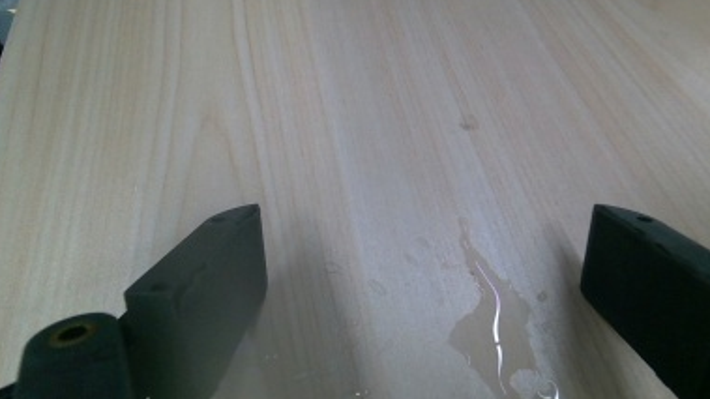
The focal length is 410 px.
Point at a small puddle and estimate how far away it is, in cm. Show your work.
Position in the image: (488, 338)
Endpoints: (450, 343), (516, 294)
Span in the image = √((516 - 450)² + (343 - 294)²) = 82 px
Real span ≈ 2.1 cm
Depth = focal length · real span / span in the image = 410 · 2.1 / 82 = 10.5 cm
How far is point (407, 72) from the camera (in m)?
0.14
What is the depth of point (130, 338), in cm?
5.7
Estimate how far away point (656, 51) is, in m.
0.14
